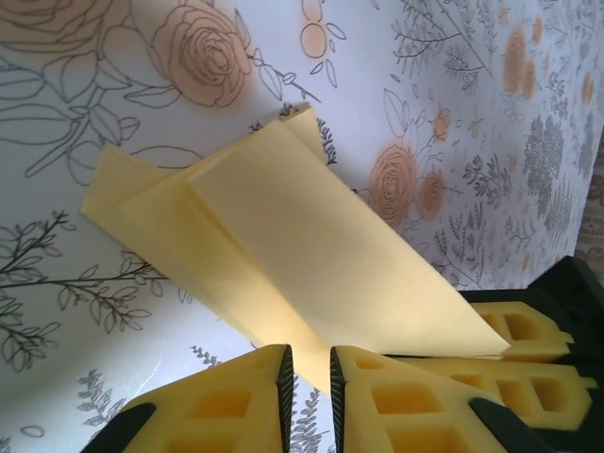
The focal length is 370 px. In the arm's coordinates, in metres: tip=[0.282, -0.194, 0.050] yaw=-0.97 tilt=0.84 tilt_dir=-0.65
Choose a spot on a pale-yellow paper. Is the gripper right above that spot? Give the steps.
Pale-yellow paper: at (257, 230)
Spot straight below the gripper: (235, 322)
Offset right in the picture ~ 0.002 m
Offset up in the picture ~ 0.030 m
Picture right, in the arm's axes = (cos(yaw), sin(yaw)) = (cos(-0.97), sin(-0.97)) = (0.565, -0.825)
Picture up, in the arm's axes = (-sin(yaw), cos(yaw)) = (0.825, 0.565)
Move = offset right * picture right + offset up * picture up = 0.002 * (0.565, -0.825) + 0.030 * (0.825, 0.565) = (0.026, 0.015) m
Goal = tip + move = (0.282, -0.194) + (0.026, 0.015) = (0.308, -0.179) m
Length of the move = sqrt(0.026**2 + 0.015**2) = 0.030 m
Lined up (within 0.02 m)? 0.030 >= 0.02, so no
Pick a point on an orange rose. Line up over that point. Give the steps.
Orange rose: at (430, 195)
Spot straight below the gripper: (235, 322)
Offset right in the picture ~ 0.135 m
Offset up in the picture ~ 0.025 m
Picture right, in the arm's axes = (cos(yaw), sin(yaw)) = (cos(-0.97), sin(-0.97)) = (0.565, -0.825)
Picture up, in the arm's axes = (-sin(yaw), cos(yaw)) = (0.825, 0.565)
Move = offset right * picture right + offset up * picture up = 0.135 * (0.565, -0.825) + 0.025 * (0.825, 0.565) = (0.097, -0.097) m
Goal = tip + move = (0.282, -0.194) + (0.097, -0.097) = (0.379, -0.291) m
Length of the move = sqrt(0.097**2 + (-0.097)**2) = 0.137 m
Lined up to begin with (within 0.02 m)? 0.137 >= 0.02, so no
